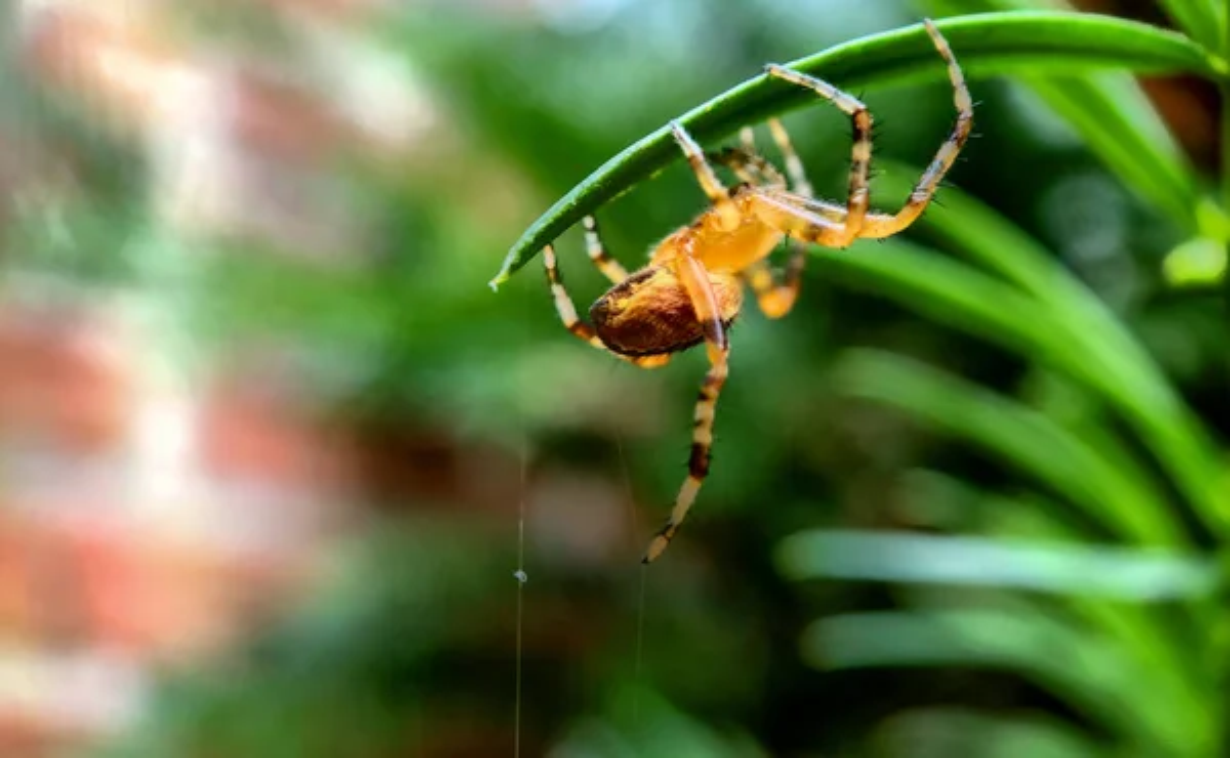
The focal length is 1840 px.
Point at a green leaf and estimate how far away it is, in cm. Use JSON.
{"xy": [886, 68], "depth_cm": 7.1}
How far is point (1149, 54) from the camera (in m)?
0.074
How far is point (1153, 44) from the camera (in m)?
0.074
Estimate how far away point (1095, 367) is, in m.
0.101
